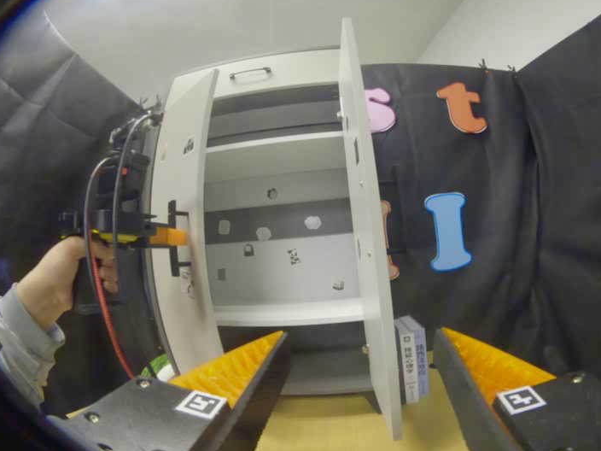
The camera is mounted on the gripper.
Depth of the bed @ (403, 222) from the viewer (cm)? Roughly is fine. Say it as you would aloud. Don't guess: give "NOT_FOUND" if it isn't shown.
NOT_FOUND
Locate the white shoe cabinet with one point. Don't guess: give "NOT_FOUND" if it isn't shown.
(277, 82)
